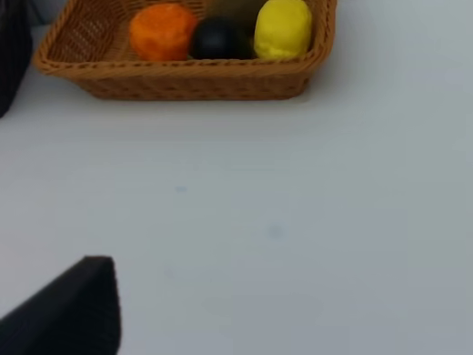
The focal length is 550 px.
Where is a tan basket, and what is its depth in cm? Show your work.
Pixel: (182, 83)
Edge pixels: (49, 30), (334, 28)
Size in the image = √((334 − 49)² + (30 − 28)²) = 285 px
Real size ≈ 29.2 cm
Distance = focal length × real size ÷ size in the image = 550 × 29.2 ÷ 285 = 56.4 cm
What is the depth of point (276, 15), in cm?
53.9
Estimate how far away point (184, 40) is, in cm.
55.4
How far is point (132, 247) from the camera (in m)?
0.457
